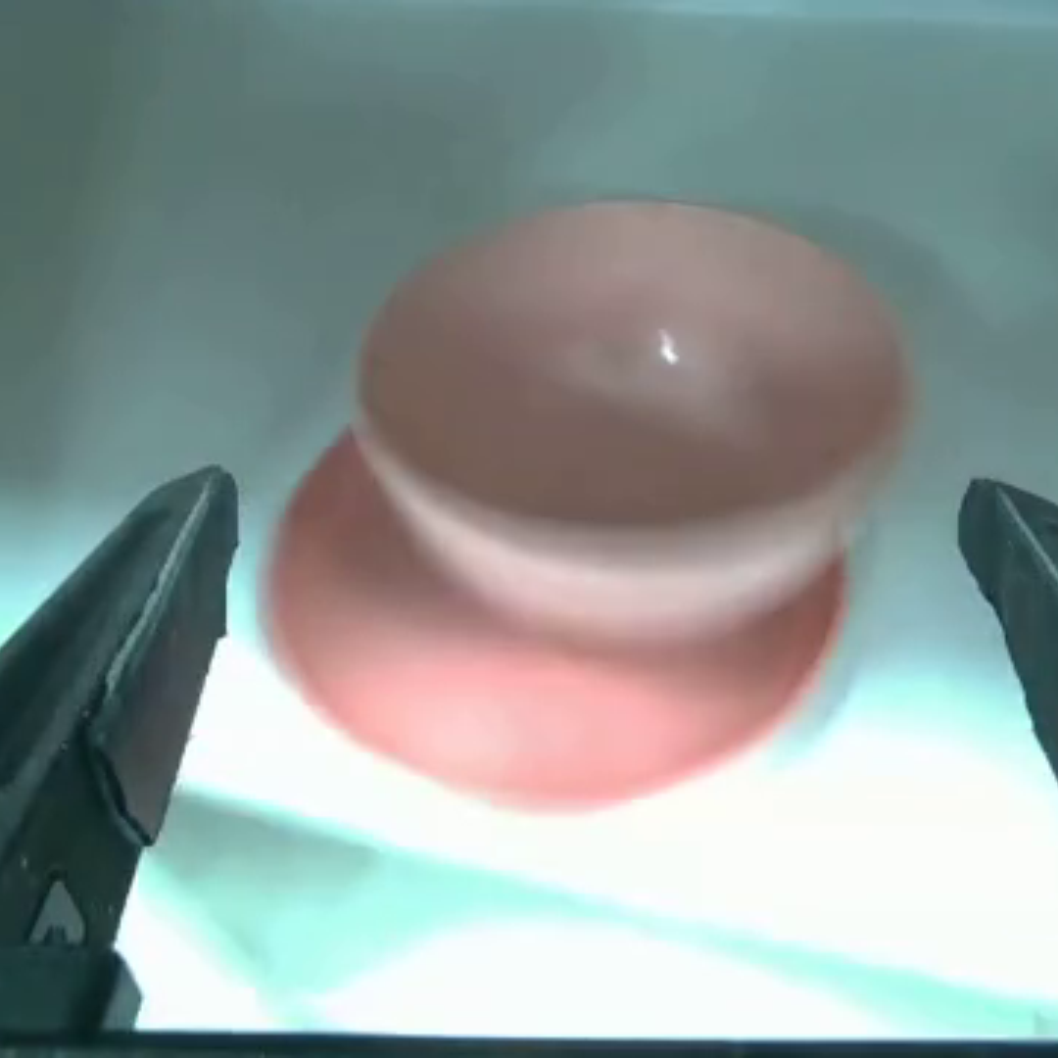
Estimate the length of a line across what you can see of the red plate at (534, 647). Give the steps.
Real span ≈ 16.5 cm
Edge pixels: (270, 582), (788, 711)
Span in pixels = √((788 - 270)² + (711 - 582)²) = 534 px
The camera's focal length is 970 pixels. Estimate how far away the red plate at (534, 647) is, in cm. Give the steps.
Depth = focal length × real span / span in pixels = 970 × 16.5 / 534 = 30.0 cm
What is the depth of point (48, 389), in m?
0.377
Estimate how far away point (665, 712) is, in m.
0.278
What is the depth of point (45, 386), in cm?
37.8
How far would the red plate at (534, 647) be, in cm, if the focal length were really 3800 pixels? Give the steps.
Depth = focal length × real span / span in pixels = 3800 × 16.5 / 534 = 117.4 cm
